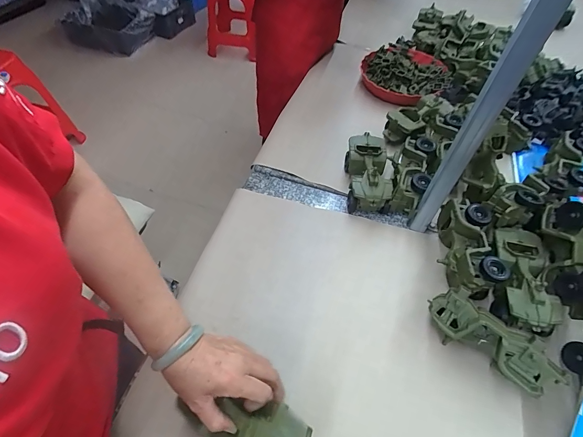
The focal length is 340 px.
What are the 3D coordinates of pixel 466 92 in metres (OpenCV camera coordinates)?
(0.476, -0.344, 0.921)

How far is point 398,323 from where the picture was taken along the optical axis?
0.560 meters

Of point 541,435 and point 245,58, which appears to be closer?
point 541,435

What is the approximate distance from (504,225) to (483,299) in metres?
0.138

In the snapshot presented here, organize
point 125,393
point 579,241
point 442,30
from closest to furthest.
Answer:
point 125,393, point 579,241, point 442,30

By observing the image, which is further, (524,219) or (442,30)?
(442,30)

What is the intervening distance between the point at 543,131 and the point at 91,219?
3.295 feet

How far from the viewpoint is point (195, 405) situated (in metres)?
0.358

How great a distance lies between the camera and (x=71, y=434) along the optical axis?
0.301 m

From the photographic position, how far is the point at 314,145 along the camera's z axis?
1.112 meters

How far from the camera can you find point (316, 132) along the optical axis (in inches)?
43.23

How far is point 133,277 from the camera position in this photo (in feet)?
1.128

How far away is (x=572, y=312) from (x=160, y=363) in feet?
2.053

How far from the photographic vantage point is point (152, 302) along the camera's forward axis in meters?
0.351

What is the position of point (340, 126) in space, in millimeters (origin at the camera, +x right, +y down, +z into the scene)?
(154, -289, 1062)

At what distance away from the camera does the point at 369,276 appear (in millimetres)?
597

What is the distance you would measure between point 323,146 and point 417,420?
81.0 centimetres

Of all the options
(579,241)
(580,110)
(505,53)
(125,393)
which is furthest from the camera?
(580,110)

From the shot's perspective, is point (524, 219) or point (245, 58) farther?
point (245, 58)

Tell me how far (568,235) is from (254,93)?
2.233m

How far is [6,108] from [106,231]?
13.7 centimetres

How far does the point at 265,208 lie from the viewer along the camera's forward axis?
0.695 meters

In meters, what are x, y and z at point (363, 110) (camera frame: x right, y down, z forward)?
(0.218, -0.326, 1.020)
